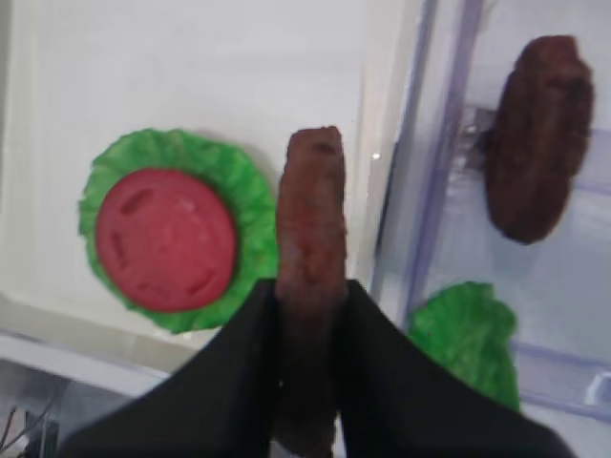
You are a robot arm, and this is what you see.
Input: Depth estimate for the spot at pixel <240, 67>, please. Measure in cm. Answer in a sentence.
Output: From where the picture was taken, the spot at pixel <240, 67> is about 26.8 cm away.
Input: Depth estimate for the meat patty near <310, 277>, please. Measure in cm. Answer in a sentence.
Output: From where the picture was taken, the meat patty near <310, 277> is about 9.8 cm away.
Input: Depth estimate for the spot at pixel <396, 295>, please. Measure in cm. Answer in a sentence.
Output: From where the picture was taken, the spot at pixel <396, 295> is about 27.3 cm away.
Input: Depth estimate for the spot at pixel <114, 183>, please. Measure in cm. Answer in a sentence.
Output: From where the picture was taken, the spot at pixel <114, 183> is about 26.5 cm away.
Input: Depth estimate for the spot at pixel <315, 427>, please. Measure in cm. Answer in a sentence.
Output: From where the picture was taken, the spot at pixel <315, 427> is about 10.4 cm away.
Input: Depth estimate for the spot at pixel <405, 279>, please. Measure in cm. Answer in a sentence.
Output: From where the picture was taken, the spot at pixel <405, 279> is about 27.1 cm away.
Input: From the camera's point of view, is the spot at pixel <516, 53> more than 60 cm away? Yes or no?
Output: No.
Input: For this image, determine the depth of the spot at pixel <130, 298>. Measure in cm. Answer in a sentence.
Output: The spot at pixel <130, 298> appears at a camera distance of 26.5 cm.
